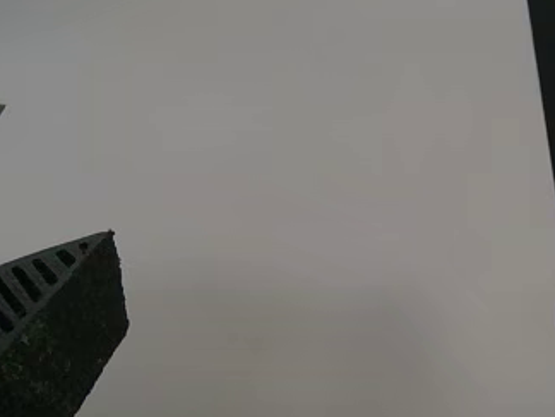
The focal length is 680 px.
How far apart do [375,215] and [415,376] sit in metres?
0.100

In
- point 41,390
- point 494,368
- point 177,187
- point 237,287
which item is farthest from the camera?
point 177,187

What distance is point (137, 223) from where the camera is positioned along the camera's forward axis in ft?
1.246

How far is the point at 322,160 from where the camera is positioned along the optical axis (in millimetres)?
397

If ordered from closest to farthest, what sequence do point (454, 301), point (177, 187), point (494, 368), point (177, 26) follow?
point (494, 368) → point (454, 301) → point (177, 187) → point (177, 26)

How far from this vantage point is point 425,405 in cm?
28.4

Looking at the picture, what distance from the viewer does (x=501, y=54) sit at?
44.9cm

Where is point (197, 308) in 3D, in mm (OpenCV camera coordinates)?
(-38, 49, 336)

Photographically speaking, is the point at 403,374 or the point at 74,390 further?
the point at 403,374

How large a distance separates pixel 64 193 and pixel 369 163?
0.174 metres

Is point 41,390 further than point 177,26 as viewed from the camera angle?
No

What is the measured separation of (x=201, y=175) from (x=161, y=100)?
0.079 metres

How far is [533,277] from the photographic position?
32.3cm

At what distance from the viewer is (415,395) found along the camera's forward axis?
0.946 feet

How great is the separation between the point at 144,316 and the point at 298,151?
0.437 feet

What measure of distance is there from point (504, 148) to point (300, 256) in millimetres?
141

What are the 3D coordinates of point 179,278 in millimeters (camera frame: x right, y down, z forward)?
(-49, 36, 351)

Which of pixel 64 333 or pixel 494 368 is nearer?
pixel 64 333

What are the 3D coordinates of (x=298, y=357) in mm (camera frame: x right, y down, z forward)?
(10, 69, 310)

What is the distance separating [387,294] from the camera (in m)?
0.327

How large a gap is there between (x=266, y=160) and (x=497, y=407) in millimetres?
196

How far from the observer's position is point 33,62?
49.6cm

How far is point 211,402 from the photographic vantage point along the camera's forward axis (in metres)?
0.300
